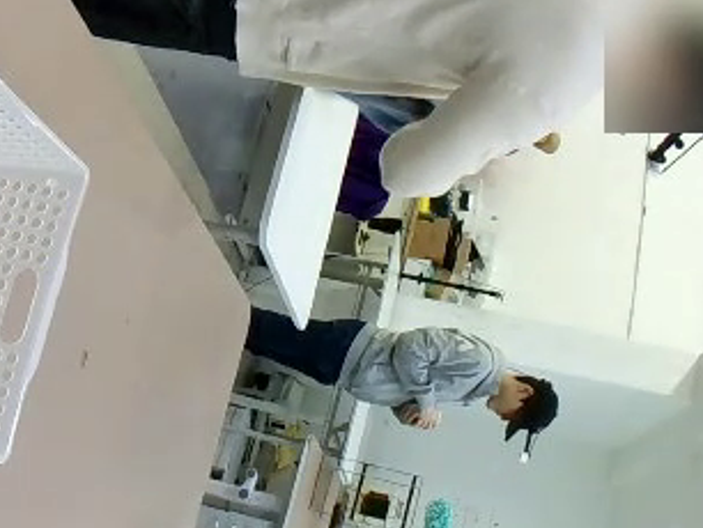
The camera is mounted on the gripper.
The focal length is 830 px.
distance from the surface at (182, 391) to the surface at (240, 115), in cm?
161.9
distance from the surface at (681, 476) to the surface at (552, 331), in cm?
111.6
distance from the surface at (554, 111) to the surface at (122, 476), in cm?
80.3
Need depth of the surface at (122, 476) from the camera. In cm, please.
117.2
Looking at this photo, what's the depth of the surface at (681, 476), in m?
4.381
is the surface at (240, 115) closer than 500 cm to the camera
Yes
